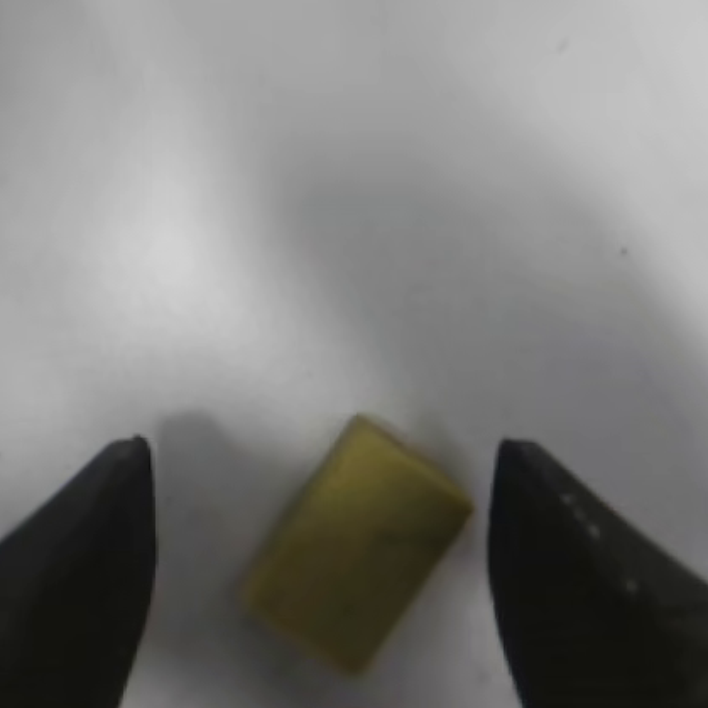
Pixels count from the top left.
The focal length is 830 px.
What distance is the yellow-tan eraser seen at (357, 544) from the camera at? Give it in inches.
roughly 5.1 inches
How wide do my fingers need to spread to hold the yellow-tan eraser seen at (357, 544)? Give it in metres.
roughly 0.024 metres
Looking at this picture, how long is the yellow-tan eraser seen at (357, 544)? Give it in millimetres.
roughly 35 millimetres
